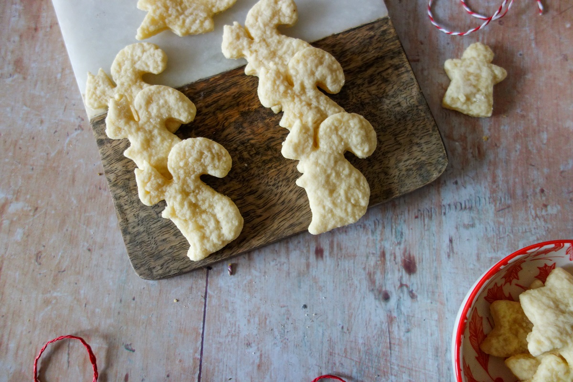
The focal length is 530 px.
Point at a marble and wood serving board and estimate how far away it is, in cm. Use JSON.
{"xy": [262, 154], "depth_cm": 31.8}
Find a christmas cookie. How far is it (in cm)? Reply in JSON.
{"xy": [472, 81], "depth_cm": 32.3}
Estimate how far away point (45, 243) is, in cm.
33.3
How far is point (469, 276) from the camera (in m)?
0.326
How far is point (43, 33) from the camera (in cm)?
34.4
